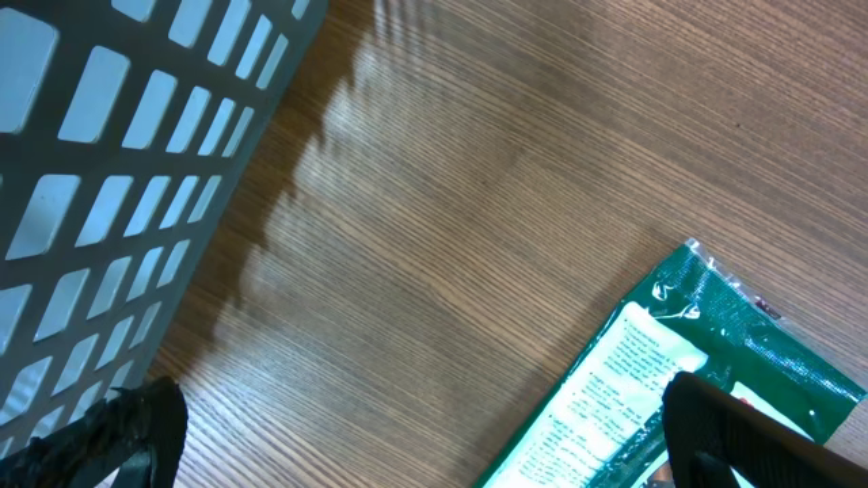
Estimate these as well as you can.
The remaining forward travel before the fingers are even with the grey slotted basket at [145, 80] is 8 cm.
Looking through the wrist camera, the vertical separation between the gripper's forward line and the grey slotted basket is 6 cm up.
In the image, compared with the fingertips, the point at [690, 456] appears lower.
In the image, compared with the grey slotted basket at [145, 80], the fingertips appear lower.
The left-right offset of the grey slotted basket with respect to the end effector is 9 cm to the left.
